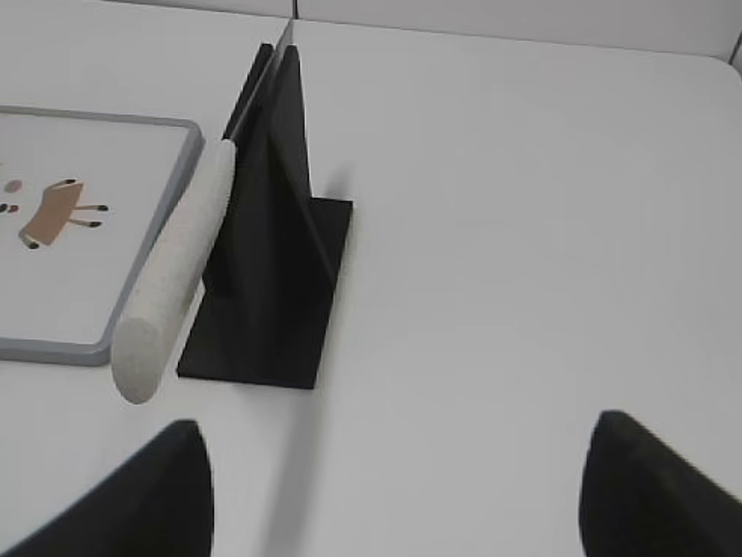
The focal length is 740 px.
Q1. distance from fingertips to the board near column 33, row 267, in inches?
A1. 16.5

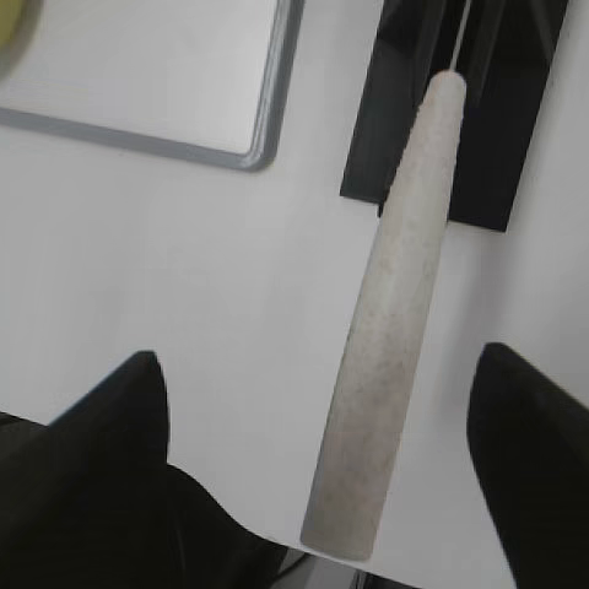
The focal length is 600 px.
Q2. distance from fingertips to the cutting board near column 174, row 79, in inches?
A2. 8.8

